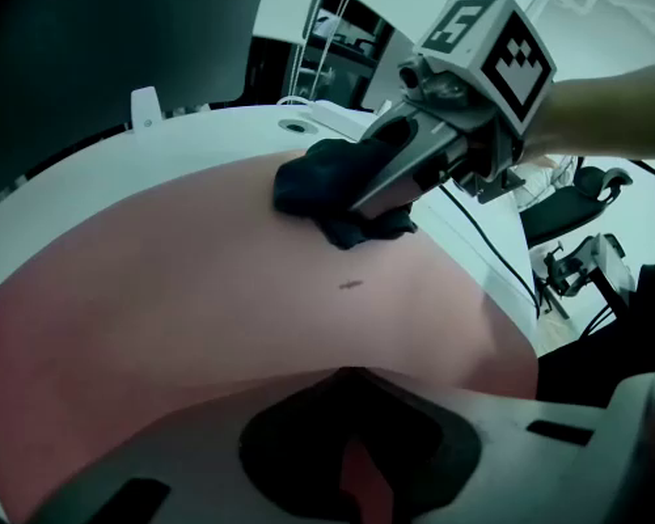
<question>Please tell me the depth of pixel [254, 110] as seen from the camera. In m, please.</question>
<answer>Looks like 0.292 m.</answer>
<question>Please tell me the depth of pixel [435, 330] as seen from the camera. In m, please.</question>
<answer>Looks like 0.134 m.</answer>
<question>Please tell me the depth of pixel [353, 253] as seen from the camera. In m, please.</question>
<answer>Looks like 0.157 m.</answer>
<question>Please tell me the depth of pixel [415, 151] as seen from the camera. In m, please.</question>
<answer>Looks like 0.109 m.</answer>
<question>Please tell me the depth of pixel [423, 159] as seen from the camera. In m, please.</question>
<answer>Looks like 0.104 m.</answer>
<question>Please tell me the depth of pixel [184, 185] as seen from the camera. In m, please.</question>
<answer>Looks like 0.152 m.</answer>
